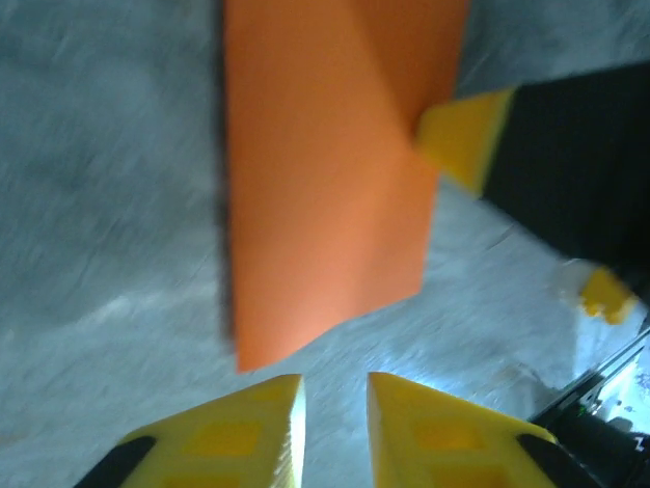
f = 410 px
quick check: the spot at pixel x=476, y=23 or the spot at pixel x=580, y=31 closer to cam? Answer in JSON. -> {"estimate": "spot at pixel x=476, y=23"}
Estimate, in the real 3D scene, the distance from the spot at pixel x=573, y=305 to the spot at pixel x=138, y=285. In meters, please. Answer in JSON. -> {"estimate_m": 0.361}
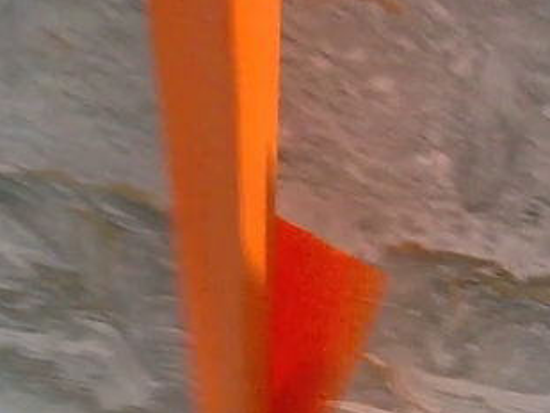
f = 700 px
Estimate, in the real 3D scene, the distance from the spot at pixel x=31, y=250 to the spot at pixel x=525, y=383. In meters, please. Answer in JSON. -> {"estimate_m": 0.117}
